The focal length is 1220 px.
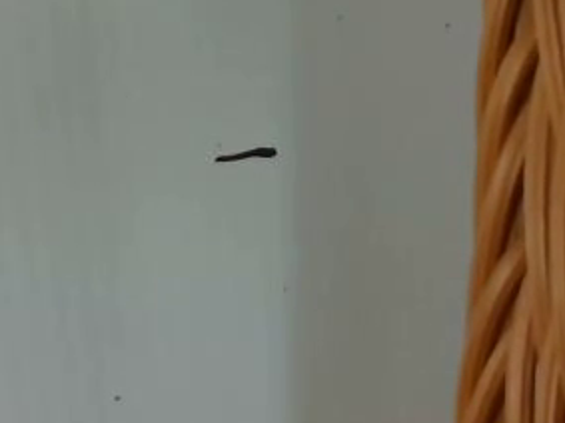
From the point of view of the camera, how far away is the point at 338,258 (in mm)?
259

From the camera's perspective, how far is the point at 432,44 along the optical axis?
10.22 inches

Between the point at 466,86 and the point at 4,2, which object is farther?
the point at 466,86

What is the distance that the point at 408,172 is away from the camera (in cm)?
26.2

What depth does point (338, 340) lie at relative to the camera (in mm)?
264

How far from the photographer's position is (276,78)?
244 millimetres

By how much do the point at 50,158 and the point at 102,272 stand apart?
25 mm

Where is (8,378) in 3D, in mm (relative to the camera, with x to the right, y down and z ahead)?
(-52, 32, 231)

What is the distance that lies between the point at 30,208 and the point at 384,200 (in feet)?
0.249

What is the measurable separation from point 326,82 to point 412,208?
1.39 inches

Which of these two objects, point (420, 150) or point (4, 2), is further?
point (420, 150)

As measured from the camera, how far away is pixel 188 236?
24.3cm

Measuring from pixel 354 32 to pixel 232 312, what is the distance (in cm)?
6.2

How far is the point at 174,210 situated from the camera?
241 millimetres

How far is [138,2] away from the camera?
9.02 inches

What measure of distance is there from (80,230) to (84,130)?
0.064 feet

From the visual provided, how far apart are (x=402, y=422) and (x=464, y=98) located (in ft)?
0.239

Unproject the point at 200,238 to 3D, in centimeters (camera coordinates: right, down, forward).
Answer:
(-1.6, 0.5, 24.4)

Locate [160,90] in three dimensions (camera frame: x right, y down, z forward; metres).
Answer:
(-0.023, -0.023, 0.234)

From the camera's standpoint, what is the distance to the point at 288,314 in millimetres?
256
